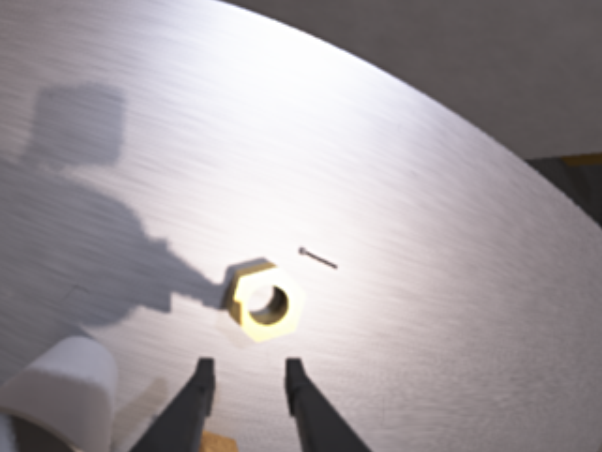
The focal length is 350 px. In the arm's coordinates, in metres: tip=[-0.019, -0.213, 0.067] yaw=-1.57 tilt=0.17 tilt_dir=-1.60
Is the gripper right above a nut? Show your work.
Nut: pixel (276, 316)
Spot straight below the gripper: (229, 317)
Offset right in the picture ≈ 0.027 m
Offset up in the picture ≈ 0.003 m
Picture right, in the arm's axes = (cos(yaw), sin(yaw)) = (cos(-1.57), sin(-1.57)) = (0.001, -1.000)
Picture up, in the arm's axes = (-sin(yaw), cos(yaw)) = (1.000, 0.001)
Move = offset right × picture right + offset up × picture up = 0.027 × (0.001, -1.000) + 0.003 × (1.000, 0.001) = (0.003, -0.027) m
New position = tip + move = (-0.019, -0.213) + (0.003, -0.027) = (-0.016, -0.240) m
Length of the move = √(0.003² + (-0.027)²) = 0.027 m
Lined up (within 0.02 m)? 0.027 ≥ 0.02, so no
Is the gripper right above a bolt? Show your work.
Bolt: pixel (304, 252)
Spot straight below the gripper: (229, 317)
Offset right in the picture ≈ 0.045 m
Offset up in the picture ≈ 0.040 m
Picture right, in the arm's axes = (cos(yaw), sin(yaw)) = (cos(-1.57), sin(-1.57)) = (0.001, -1.000)
Picture up, in the arm's axes = (-sin(yaw), cos(yaw)) = (1.000, 0.001)
Move = offset right × picture right + offset up × picture up = 0.045 × (0.001, -1.000) + 0.040 × (1.000, 0.001) = (0.040, -0.045) m
New position = tip + move = (-0.019, -0.213) + (0.040, -0.045) = (0.021, -0.258) m
Length of the move = √(0.040² + (-0.045)²) = 0.060 m
Lined up (within 0.02 m)? 0.060 ≥ 0.02, so no
